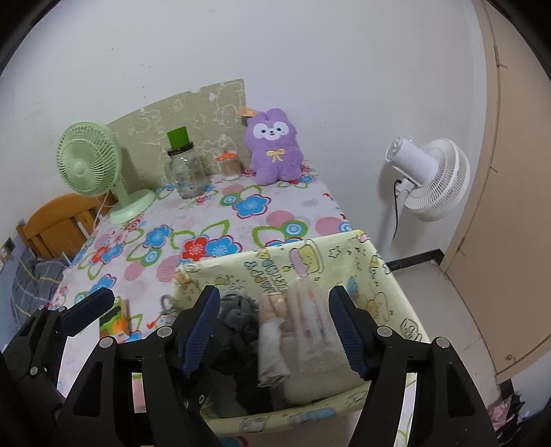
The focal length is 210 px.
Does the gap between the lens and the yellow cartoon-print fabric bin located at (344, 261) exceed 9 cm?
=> Yes.
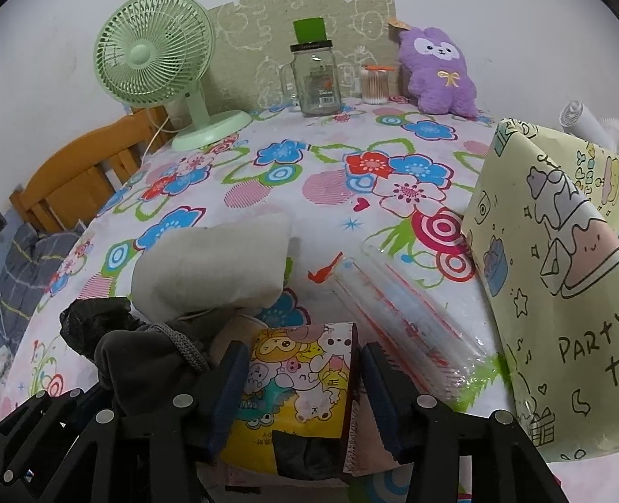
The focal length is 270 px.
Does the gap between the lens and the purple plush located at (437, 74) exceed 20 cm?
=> Yes.
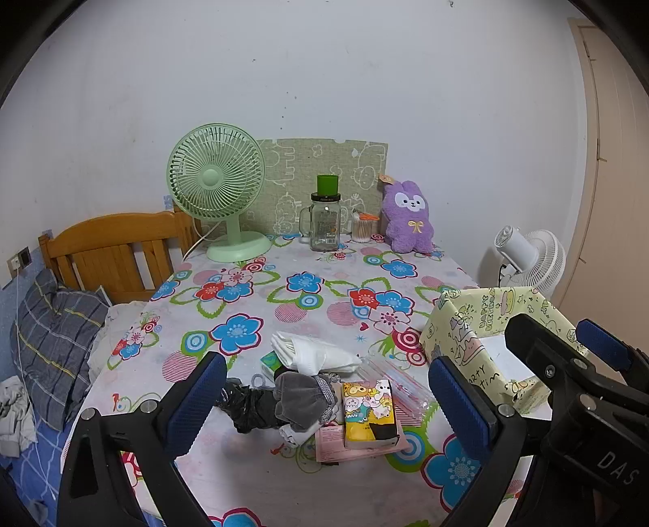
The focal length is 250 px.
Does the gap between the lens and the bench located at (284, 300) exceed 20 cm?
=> Yes.
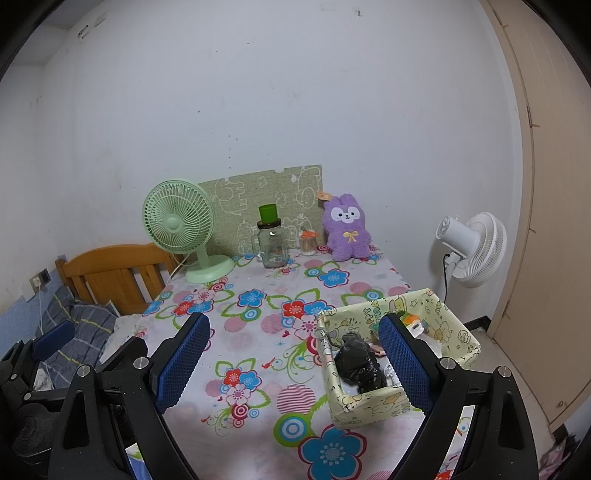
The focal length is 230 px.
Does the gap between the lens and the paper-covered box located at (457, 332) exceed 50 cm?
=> No.
